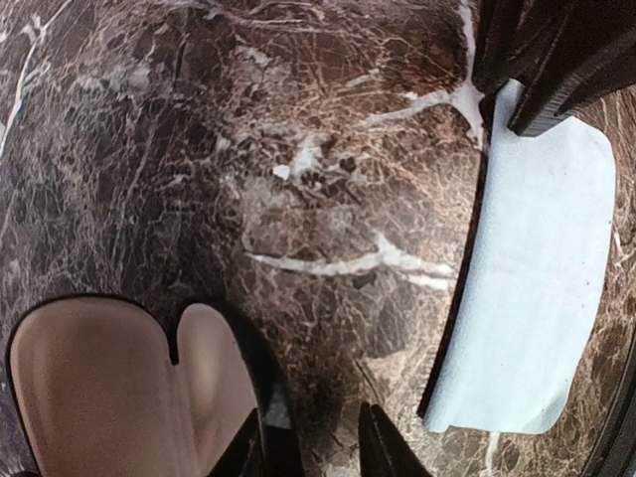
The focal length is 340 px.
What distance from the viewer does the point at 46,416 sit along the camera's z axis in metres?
0.10

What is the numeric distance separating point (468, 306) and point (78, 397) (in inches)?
6.23

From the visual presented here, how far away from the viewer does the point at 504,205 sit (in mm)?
110

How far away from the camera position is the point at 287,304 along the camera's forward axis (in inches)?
4.59

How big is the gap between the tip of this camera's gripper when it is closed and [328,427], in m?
0.03

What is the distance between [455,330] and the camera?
11.1 centimetres

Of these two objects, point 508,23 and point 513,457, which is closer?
point 508,23

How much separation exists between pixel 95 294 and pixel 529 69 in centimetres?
19.8

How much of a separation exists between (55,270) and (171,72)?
100 mm

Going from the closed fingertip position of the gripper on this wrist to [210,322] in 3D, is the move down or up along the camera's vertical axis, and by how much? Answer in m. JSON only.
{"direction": "up", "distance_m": 0.026}

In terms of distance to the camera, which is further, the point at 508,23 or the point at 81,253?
the point at 81,253

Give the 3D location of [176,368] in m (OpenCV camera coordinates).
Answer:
(-0.051, 0.049, 0.118)

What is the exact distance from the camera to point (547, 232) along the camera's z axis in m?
0.11

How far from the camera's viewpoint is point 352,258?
115 millimetres

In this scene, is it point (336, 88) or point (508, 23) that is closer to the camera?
point (508, 23)

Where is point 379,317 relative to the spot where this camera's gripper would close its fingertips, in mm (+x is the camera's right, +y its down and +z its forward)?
(22, -27, 22)

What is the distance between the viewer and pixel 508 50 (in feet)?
0.31

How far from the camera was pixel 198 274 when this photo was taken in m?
0.12

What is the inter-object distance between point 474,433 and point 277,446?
9.0 cm

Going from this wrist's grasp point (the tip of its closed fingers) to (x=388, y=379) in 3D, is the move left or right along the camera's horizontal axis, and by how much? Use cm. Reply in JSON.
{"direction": "right", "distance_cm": 2.6}

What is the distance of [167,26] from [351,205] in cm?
11.1

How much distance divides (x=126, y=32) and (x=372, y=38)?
10.9 cm

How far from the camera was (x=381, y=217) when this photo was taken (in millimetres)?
115

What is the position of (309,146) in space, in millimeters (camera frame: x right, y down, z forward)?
(0, -32, 116)

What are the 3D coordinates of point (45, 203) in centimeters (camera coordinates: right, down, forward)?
(-12.0, -1.7, 12.2)
